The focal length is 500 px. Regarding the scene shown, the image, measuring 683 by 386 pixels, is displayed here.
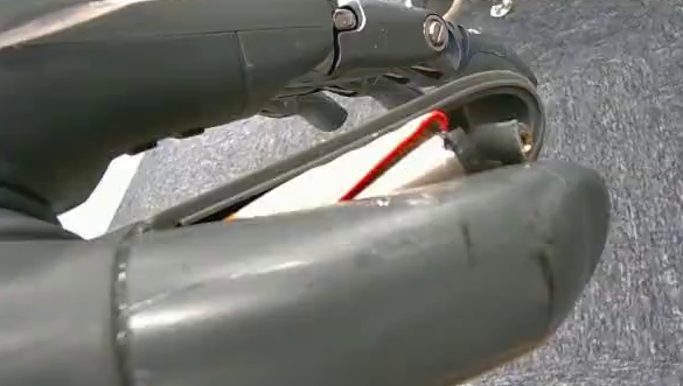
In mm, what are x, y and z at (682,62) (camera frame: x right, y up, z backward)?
(569, 220, -772)

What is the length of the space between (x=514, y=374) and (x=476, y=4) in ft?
2.975

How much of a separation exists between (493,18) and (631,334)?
80.1 centimetres

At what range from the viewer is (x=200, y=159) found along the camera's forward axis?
1.749 m

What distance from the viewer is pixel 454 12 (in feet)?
4.055

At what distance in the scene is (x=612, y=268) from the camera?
2.177 ft

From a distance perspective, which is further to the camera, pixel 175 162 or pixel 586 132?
pixel 175 162

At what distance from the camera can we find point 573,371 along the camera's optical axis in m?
0.625

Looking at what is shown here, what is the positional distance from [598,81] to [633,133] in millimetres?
145

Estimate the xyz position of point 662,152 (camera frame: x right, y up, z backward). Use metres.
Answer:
(0.491, 0.064, -0.710)

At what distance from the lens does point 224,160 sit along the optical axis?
1.639 meters

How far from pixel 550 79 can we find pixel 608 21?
0.163 metres

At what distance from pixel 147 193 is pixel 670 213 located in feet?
5.367

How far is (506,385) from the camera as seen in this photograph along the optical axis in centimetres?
66.9

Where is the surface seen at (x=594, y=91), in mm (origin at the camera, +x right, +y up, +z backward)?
(454, 183, -851)

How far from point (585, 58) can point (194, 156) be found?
4.269 ft

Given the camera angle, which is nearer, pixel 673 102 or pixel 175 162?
pixel 673 102

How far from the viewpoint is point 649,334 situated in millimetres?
588

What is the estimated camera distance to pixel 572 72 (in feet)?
2.969

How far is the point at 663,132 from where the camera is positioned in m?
0.727
